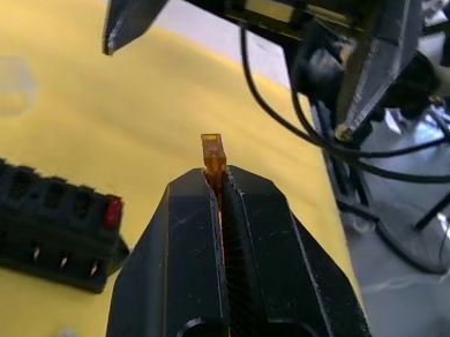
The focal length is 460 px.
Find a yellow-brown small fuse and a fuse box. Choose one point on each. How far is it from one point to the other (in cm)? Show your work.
Yellow-brown small fuse: pixel (211, 152), depth ~ 9.9 cm
Fuse box: pixel (19, 217), depth ~ 20.7 cm
Gap in the image plane ~ 8.4 cm
Depth gap = 20.7 - 9.9 = 10.8 cm
Total distance = sqrt(gap in the image plane**2 + depth gap**2) = sqrt(8.4**2 + 10.8**2) = 13.7 cm
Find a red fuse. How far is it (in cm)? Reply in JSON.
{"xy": [112, 210], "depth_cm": 22.5}
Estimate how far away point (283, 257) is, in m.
0.065
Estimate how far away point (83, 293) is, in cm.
22.3
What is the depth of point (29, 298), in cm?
21.2
